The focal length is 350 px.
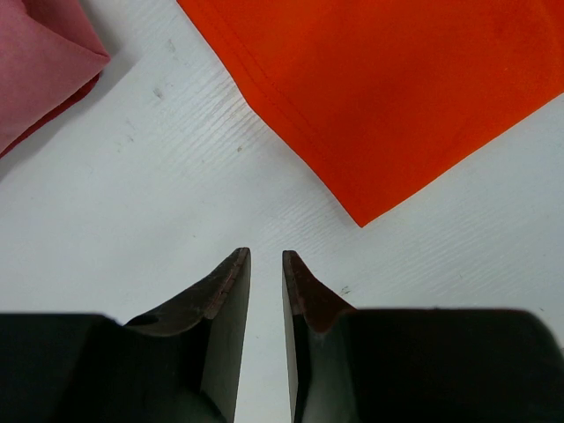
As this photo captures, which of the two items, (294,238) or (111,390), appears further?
(294,238)

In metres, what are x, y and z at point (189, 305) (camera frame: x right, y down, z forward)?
(-0.022, 0.022, 0.086)

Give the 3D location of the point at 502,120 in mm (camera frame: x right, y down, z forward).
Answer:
(133, -57, 202)

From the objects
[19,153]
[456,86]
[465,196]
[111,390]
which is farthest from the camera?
[19,153]

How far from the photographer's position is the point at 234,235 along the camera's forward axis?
253 mm

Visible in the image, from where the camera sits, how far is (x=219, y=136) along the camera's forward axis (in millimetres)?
227

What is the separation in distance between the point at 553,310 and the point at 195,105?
29.1cm

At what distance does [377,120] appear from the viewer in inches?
8.28

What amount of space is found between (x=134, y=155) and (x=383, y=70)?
6.76 inches

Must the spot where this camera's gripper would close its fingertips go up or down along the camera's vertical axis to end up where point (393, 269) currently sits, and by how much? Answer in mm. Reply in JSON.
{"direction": "down", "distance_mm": 21}

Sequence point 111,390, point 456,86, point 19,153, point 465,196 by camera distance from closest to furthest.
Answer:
1. point 111,390
2. point 456,86
3. point 465,196
4. point 19,153

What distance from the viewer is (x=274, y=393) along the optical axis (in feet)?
1.010

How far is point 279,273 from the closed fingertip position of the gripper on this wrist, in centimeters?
11.5

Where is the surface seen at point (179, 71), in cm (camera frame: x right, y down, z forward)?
(-6.2, -9.1, 21.5)

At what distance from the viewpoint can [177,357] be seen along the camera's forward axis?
0.057 metres

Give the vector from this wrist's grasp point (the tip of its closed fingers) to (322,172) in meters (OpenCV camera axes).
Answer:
(0.034, -0.046, 0.077)

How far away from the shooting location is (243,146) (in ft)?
0.748

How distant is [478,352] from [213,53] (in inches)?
8.56

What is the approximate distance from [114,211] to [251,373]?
0.179 m

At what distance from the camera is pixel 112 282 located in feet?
0.921

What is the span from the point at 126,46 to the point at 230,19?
2.70 inches

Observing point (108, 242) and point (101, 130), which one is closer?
point (101, 130)

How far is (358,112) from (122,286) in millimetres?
226

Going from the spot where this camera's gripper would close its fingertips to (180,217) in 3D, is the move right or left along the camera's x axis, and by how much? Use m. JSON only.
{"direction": "left", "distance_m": 0.066}

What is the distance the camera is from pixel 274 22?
0.197m

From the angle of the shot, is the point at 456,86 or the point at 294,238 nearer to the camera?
the point at 456,86

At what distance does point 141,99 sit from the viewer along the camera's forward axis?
22.4 cm
